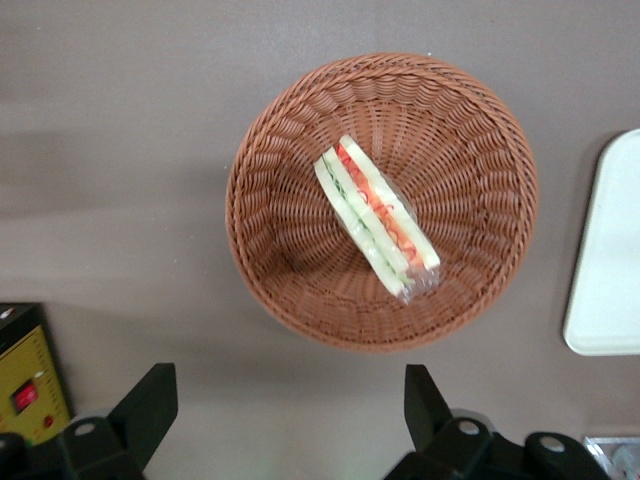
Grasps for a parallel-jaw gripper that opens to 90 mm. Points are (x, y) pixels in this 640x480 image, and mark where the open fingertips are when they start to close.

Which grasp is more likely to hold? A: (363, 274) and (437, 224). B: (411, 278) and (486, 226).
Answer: A

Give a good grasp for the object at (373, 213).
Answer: [[354, 267], [436, 221]]

